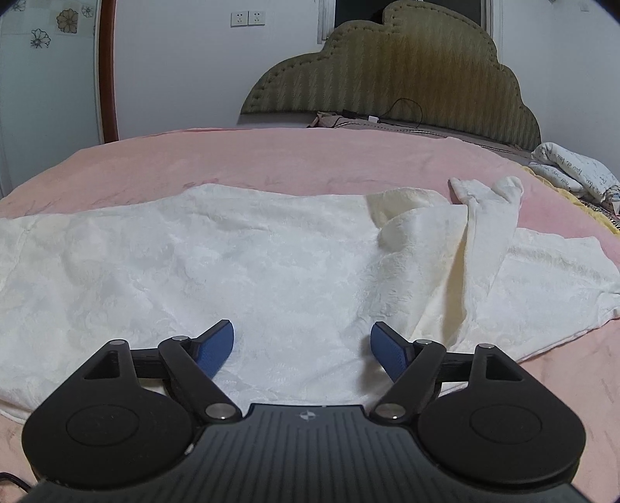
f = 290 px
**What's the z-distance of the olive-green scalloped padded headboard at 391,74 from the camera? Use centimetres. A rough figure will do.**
Roughly 116 cm from the viewpoint.

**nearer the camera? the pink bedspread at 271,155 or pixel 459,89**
I'd say the pink bedspread at 271,155.

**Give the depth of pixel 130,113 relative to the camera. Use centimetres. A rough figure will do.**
That's 112 cm.

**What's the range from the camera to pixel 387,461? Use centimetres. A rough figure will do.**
5 cm.

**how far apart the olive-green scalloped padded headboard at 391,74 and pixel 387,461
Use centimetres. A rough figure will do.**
Straight line: 150 cm.

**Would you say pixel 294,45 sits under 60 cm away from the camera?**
No

